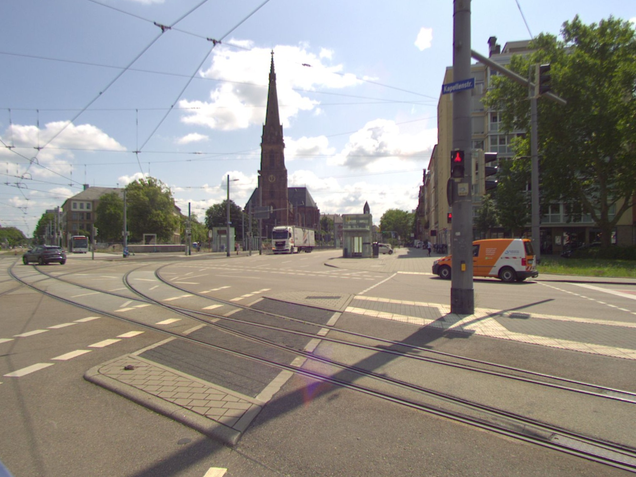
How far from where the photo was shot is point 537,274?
16.7 m

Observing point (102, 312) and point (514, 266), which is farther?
point (514, 266)

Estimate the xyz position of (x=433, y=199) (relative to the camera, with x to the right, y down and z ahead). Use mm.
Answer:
(21623, -7038, 79266)

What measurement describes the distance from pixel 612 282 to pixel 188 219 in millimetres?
51804

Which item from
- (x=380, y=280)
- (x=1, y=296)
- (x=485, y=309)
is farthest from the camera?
(x=380, y=280)

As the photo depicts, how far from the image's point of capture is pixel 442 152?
58.4 m

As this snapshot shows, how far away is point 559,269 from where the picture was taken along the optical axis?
77.8 ft

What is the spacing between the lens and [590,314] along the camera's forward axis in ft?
29.9

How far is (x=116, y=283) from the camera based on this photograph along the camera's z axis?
18.3 meters

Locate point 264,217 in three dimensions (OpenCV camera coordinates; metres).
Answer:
(-6.87, -2.60, 54.19)

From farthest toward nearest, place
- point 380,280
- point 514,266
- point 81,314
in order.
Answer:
point 380,280, point 514,266, point 81,314

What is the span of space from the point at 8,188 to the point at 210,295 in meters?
22.5

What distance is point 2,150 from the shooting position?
17.4 metres

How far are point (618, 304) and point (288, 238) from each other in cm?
4774

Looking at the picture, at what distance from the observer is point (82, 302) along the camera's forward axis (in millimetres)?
12098

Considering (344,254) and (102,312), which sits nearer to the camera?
(102,312)

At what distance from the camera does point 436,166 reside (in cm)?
7229

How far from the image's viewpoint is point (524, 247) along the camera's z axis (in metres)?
17.1

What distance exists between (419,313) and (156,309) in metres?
6.53

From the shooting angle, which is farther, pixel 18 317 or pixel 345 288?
pixel 345 288

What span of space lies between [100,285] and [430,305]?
1363cm

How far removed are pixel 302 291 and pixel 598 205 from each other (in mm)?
38838

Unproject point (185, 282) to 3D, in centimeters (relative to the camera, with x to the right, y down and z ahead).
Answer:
(-580, 189, 1848)
